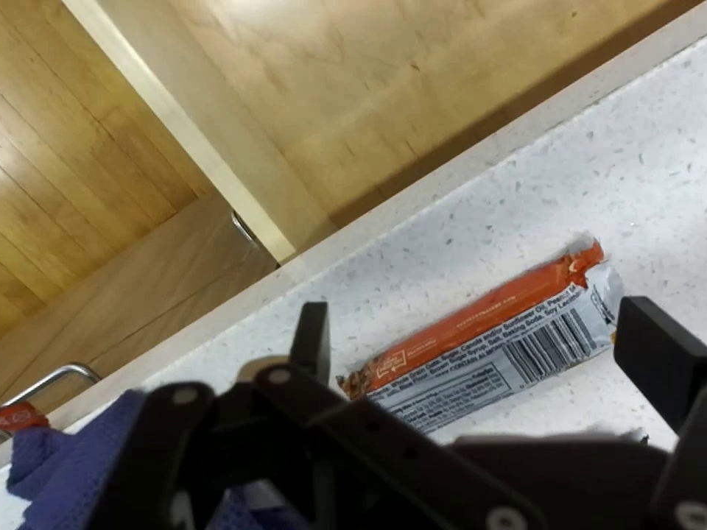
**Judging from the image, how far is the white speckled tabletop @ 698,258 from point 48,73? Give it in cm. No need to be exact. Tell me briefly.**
About 121 cm apart.

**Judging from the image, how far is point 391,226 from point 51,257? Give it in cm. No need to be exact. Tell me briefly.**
About 127 cm apart.

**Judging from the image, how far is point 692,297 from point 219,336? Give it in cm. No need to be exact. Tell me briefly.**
About 21 cm apart.

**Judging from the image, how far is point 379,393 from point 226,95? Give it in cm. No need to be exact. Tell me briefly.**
About 21 cm apart.

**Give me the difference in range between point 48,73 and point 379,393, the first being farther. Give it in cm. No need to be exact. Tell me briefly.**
About 86 cm.

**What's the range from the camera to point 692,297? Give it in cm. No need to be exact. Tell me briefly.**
Close to 23 cm.

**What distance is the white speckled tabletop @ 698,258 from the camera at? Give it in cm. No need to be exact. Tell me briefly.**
I'd estimate 22 cm.

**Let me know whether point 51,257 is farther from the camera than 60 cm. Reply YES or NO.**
YES.

